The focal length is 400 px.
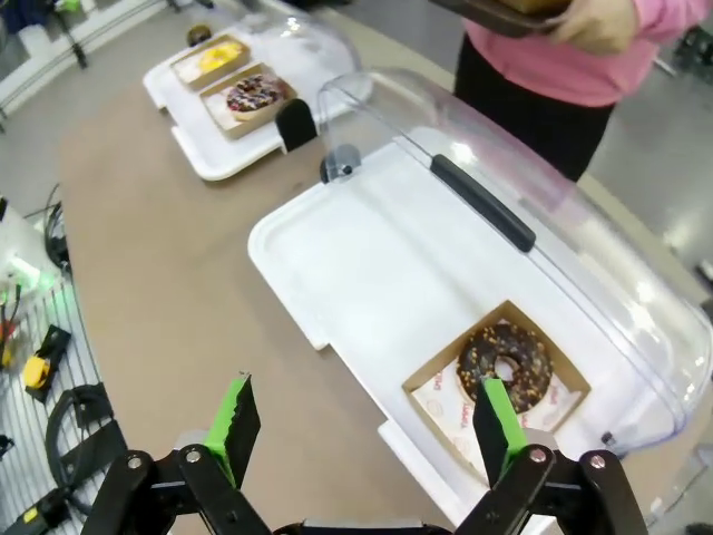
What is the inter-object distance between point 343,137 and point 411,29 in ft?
7.736

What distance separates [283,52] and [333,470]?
49.7cm

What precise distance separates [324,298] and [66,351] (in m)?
0.554

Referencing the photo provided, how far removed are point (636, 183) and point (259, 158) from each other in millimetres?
1817

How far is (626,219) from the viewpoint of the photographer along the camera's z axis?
1.475m

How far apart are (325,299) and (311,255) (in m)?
0.060

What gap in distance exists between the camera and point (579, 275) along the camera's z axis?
23.4 centimetres

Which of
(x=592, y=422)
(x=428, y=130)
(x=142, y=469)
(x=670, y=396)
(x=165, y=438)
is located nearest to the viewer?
(x=142, y=469)

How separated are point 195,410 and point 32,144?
10.089 feet

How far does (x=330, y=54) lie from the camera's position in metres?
0.512

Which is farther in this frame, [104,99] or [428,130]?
[104,99]

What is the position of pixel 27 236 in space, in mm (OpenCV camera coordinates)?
(-694, -84, 645)

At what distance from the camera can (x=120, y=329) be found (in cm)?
46.2

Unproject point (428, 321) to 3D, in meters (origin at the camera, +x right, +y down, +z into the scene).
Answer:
(0.076, 0.047, 0.422)

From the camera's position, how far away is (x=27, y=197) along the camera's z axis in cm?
189.3

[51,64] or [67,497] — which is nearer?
[67,497]

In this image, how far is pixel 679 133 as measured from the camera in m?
1.718

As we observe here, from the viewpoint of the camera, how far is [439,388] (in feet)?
1.254

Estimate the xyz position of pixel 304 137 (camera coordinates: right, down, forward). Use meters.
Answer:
(-0.077, -0.204, 0.565)

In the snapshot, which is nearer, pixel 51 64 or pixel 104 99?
pixel 104 99

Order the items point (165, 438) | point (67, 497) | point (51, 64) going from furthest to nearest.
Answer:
point (51, 64)
point (67, 497)
point (165, 438)

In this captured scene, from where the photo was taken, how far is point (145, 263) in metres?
0.504

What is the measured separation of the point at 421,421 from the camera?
0.370 meters
